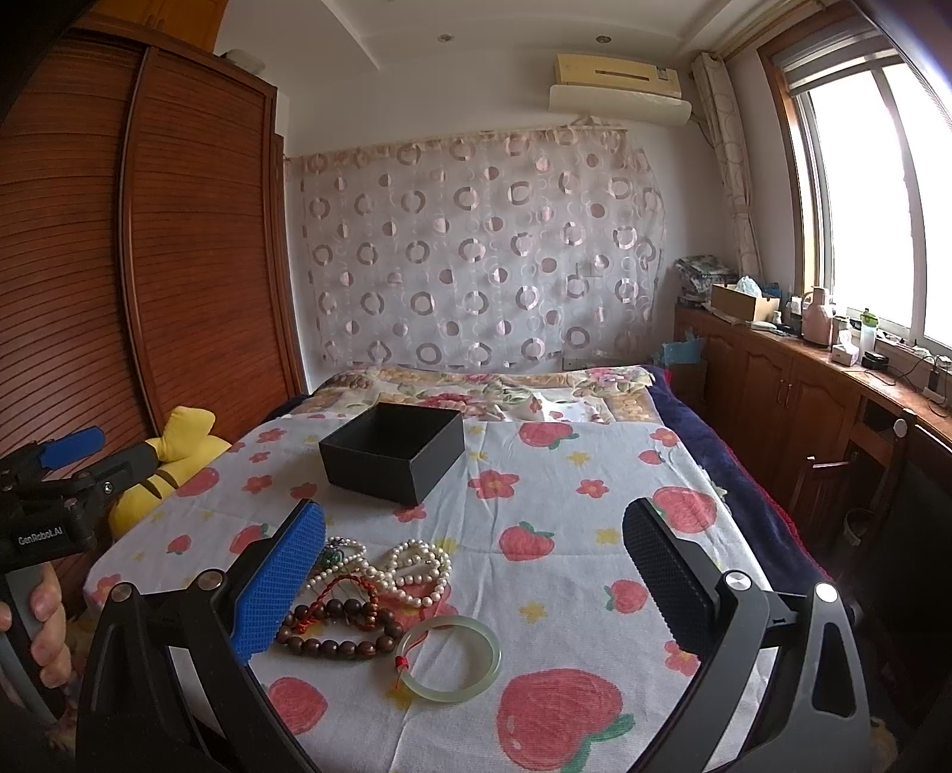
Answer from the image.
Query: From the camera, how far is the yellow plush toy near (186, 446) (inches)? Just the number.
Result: 24.7
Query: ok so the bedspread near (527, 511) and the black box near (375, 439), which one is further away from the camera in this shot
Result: black box
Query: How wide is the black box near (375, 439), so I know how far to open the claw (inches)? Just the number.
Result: 6.2
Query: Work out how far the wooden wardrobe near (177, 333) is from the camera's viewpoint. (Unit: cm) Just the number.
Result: 77.8
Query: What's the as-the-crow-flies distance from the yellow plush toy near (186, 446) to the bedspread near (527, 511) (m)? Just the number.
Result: 0.747
